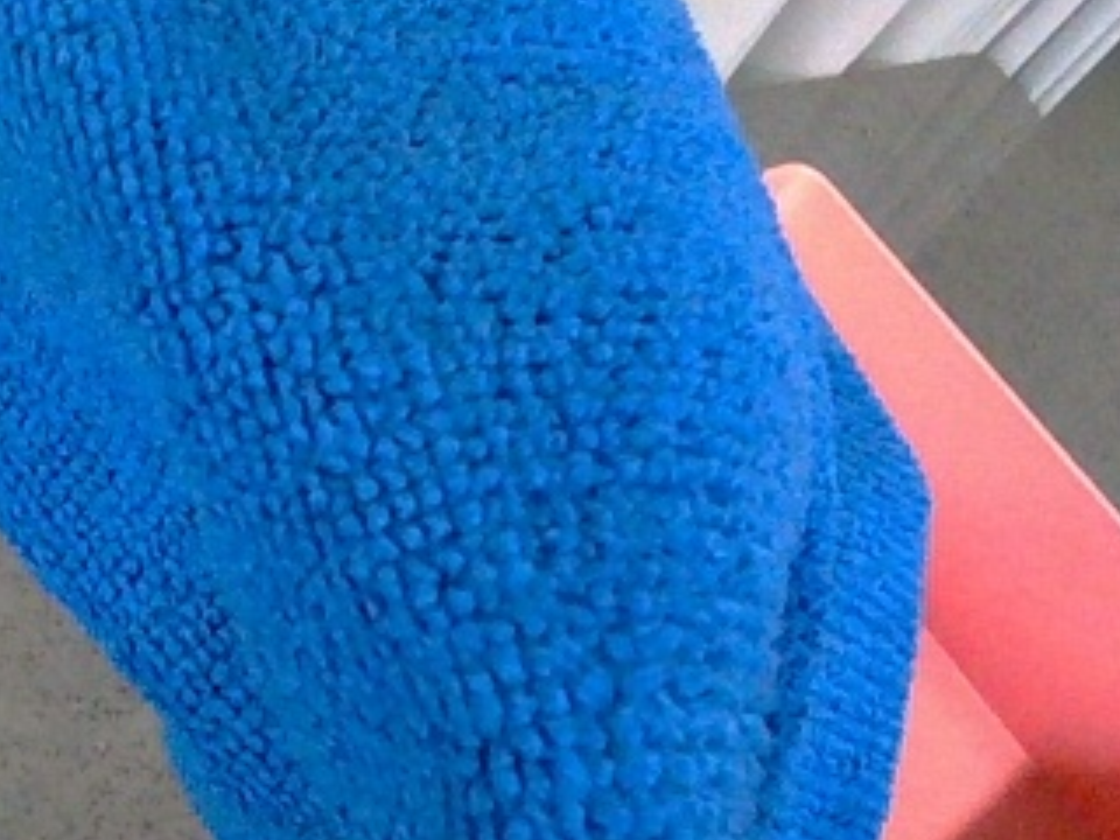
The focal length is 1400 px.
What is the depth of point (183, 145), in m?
0.10
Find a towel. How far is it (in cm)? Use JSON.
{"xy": [274, 187], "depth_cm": 9.1}
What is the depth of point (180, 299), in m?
0.09
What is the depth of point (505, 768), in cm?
7.0
